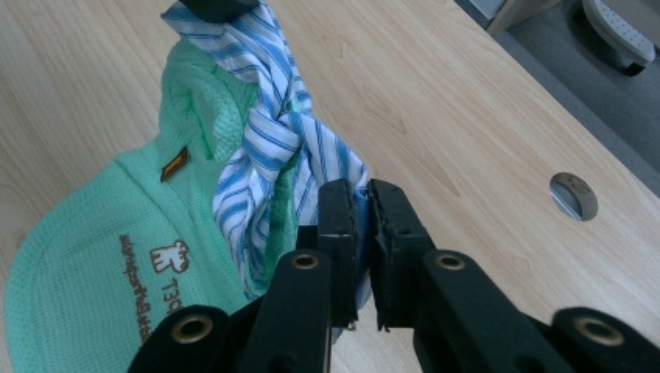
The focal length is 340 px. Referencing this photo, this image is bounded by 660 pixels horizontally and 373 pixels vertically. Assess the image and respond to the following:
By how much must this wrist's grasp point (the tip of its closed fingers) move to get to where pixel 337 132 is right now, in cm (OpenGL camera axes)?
(-0.2, 5.2, -17.5)

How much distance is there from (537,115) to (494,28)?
111.0cm

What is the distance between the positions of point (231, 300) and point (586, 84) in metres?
1.522

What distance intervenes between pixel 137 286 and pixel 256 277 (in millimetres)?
148

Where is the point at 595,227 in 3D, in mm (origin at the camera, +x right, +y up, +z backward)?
(235, -37, -297)

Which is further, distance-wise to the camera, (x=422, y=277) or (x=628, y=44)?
(x=628, y=44)

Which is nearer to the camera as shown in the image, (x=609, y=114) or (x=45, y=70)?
(x=45, y=70)

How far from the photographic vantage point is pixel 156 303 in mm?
202

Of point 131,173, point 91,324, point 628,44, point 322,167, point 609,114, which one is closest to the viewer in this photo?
point 322,167

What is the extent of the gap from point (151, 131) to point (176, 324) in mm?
237

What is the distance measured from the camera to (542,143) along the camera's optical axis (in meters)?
0.329

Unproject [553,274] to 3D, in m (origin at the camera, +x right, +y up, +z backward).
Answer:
(0.179, -0.071, -0.268)

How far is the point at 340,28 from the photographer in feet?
1.131

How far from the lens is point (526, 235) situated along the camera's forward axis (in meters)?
0.279

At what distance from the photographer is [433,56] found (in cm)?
35.3

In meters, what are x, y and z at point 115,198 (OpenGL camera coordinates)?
(-0.144, -0.008, -0.227)

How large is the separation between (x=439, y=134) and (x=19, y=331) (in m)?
0.326

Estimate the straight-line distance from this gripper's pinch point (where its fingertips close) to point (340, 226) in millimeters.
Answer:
39

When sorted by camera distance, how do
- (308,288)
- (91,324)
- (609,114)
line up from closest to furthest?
(308,288)
(91,324)
(609,114)

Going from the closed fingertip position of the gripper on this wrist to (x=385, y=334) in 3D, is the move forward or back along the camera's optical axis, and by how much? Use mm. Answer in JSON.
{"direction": "forward", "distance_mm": 112}

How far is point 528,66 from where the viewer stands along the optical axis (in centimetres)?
123.8

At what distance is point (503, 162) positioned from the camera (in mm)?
309

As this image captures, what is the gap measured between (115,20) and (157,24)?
0.034 m

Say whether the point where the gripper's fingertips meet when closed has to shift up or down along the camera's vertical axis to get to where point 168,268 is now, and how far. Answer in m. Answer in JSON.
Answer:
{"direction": "down", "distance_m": 0.044}

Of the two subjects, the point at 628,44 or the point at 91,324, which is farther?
the point at 628,44

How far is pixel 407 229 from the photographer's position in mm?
75

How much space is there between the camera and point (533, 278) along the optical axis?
0.263 metres
